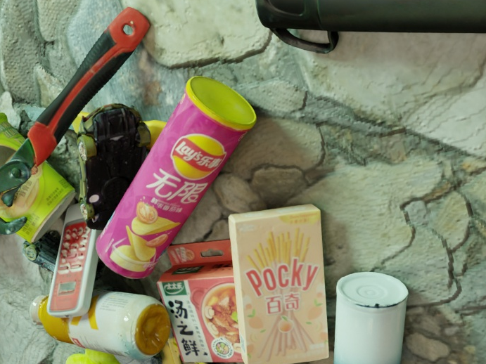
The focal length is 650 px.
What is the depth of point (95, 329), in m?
0.699
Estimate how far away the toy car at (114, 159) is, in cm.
66.8
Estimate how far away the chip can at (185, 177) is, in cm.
63.3
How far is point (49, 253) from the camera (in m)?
0.760
